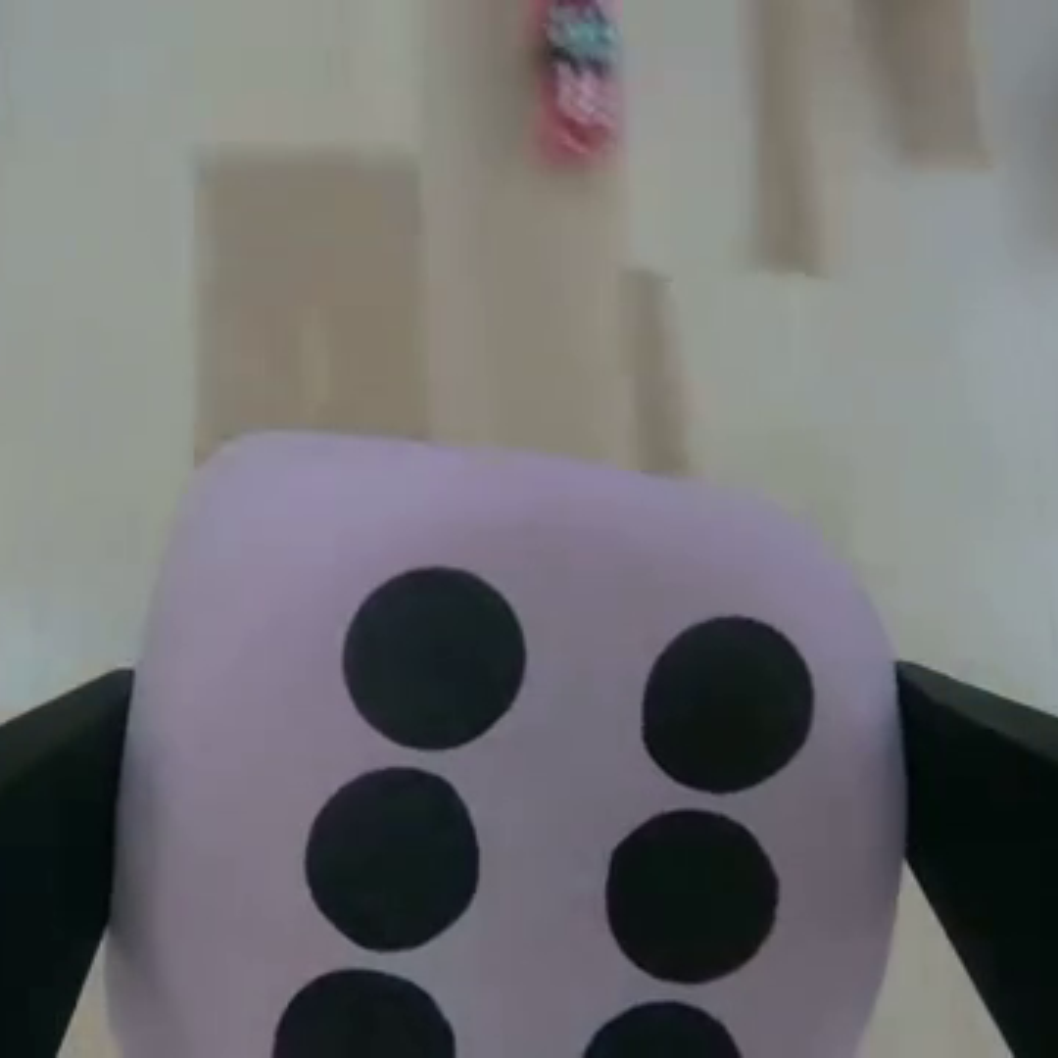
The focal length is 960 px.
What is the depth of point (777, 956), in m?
0.092
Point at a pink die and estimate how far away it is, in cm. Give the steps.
Position in the image: (509, 809)
Endpoints: (127, 746), (897, 746)
Size in the image = 897 − 127 = 770 px
Real size ≈ 7.5 cm
Depth = focal length × real size ÷ size in the image = 960 × 7.5 ÷ 770 = 9.4 cm
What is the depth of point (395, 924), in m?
0.089
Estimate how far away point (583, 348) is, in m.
0.200
